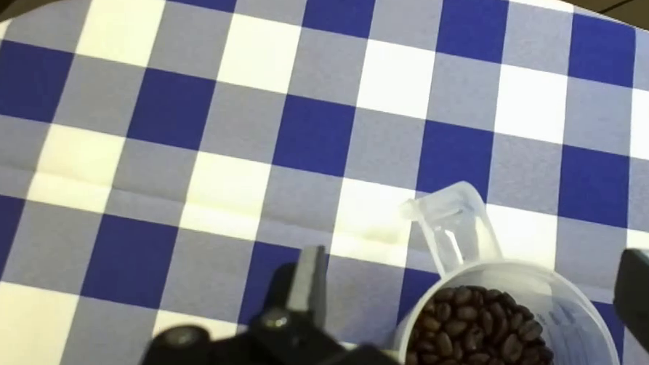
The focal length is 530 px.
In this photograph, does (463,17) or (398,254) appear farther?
(463,17)

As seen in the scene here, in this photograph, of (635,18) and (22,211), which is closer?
(22,211)

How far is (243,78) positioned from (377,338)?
16.6 centimetres

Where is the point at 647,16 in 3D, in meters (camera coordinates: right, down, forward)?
(0.739, -0.380, 1.181)

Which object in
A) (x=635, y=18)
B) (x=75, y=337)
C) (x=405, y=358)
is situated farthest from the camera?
(x=635, y=18)

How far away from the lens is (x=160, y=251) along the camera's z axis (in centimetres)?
28.9

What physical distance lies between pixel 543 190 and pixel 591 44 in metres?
0.101

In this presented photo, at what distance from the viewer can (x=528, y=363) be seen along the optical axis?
22.5 cm

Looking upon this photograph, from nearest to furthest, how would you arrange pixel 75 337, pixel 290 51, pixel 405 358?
pixel 405 358 < pixel 75 337 < pixel 290 51

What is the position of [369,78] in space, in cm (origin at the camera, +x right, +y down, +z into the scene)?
(2.7, -6.1, 31.6)

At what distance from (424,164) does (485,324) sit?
0.102m

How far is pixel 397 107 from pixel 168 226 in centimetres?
14.4

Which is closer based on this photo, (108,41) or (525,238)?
(525,238)

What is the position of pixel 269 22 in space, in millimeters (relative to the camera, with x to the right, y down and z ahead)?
(-32, -95, 327)

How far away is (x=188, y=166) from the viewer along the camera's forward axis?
0.303m

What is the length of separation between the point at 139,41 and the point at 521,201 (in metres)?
0.239

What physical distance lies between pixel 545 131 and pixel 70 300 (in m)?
0.275

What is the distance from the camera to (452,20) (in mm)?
325

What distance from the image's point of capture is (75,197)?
29.9 centimetres

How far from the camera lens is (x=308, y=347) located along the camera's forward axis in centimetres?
10.7

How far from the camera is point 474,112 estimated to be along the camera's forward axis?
308mm

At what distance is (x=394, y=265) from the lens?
0.284m

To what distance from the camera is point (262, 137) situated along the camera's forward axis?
307 mm
